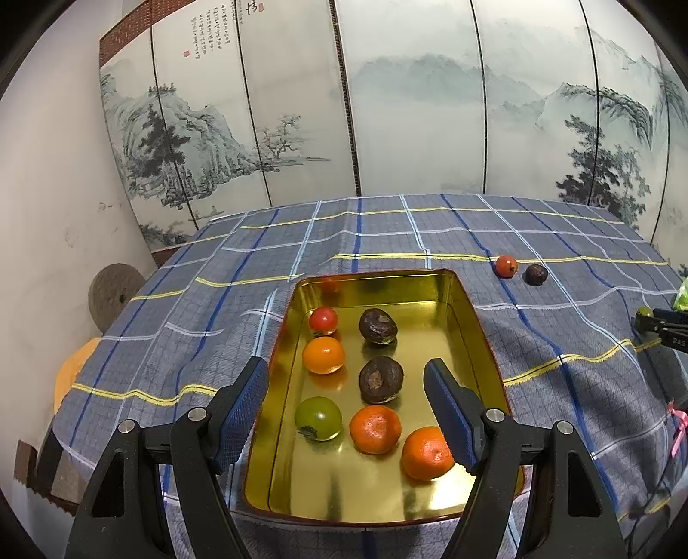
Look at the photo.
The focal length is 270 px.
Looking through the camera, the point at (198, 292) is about thirty-seven centimetres away.
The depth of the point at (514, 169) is seventy-eight centimetres.
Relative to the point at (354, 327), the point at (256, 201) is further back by ninety-two centimetres.
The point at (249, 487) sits thirteen centimetres from the camera.
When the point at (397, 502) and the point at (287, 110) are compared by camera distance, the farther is the point at (287, 110).
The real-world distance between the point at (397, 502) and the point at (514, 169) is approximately one hundred seven centimetres.
